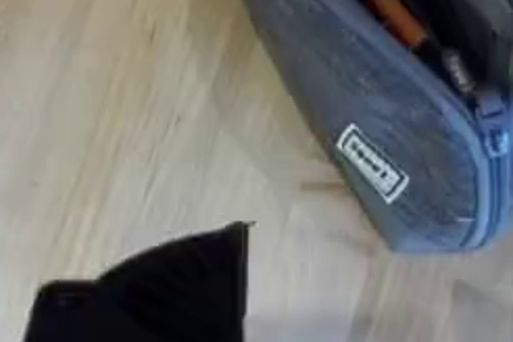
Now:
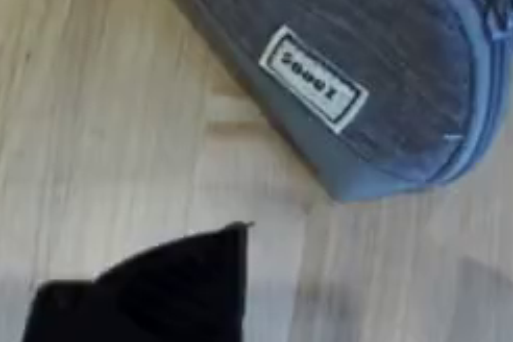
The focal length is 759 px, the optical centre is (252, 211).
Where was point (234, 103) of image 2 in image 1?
[323, 169]
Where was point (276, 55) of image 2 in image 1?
[347, 142]
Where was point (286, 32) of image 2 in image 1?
[354, 128]
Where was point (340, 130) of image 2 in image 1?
[391, 201]
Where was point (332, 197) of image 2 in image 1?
[389, 248]
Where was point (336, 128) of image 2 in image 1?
[388, 199]
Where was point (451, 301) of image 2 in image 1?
[477, 340]
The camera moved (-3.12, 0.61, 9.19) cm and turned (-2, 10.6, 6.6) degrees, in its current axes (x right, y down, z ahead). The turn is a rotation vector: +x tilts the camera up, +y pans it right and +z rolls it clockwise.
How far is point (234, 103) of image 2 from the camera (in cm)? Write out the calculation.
Match in image 1: (323, 169)
Lens distortion: small
Corrected for the turn = (323, 169) rotated by (2, -10.6, -6.6) degrees = (176, 143)
Shift in x = 176 − 234 = -58 px
Pixels from centre = 176 − 252 = -76 px
Depth = (focal length × move right − pixels from centre × move ahead) / shift = (759 × (-3.12) − (-76) × 9.19) / (-58) = (-2368.08 − (-698.44)) / (-58) = -1669.64 / (-58) = 28.8 cm
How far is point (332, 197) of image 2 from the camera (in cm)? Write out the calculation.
Match in image 1: (389, 248)
Lens distortion: small
Corrected for the turn = (389, 248) rotated by (2, -10.6, -6.6) degrees = (249, 213)
Shift in x = 249 − 332 = -83 px
Pixels from centre = 249 − 252 = -3 px
Depth = (focal length × move right − pixels from centre × move ahead) / shift = (759 × (-3.12) − (-3) × 9.19) / (-83) = (-2368.08 − (-27.57)) / (-83) = -2340.51 / (-83) = 28.2 cm
